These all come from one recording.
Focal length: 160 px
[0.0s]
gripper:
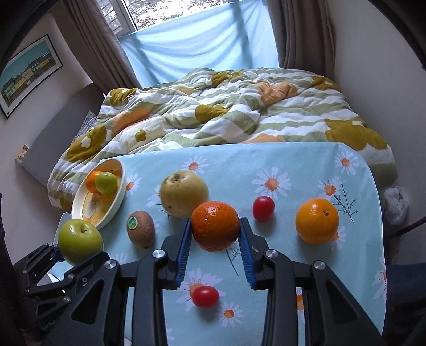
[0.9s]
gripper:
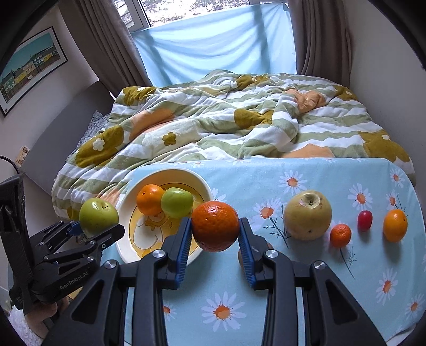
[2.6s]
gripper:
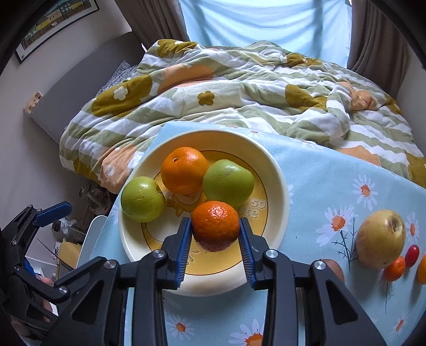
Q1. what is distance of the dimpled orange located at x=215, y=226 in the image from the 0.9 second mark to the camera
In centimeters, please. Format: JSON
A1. {"result_cm": 10.0}

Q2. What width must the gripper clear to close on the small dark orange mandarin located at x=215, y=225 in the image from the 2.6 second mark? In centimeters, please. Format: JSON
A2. {"result_cm": 3.2}

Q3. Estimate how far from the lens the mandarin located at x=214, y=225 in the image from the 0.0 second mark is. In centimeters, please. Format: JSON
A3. {"result_cm": 10.1}

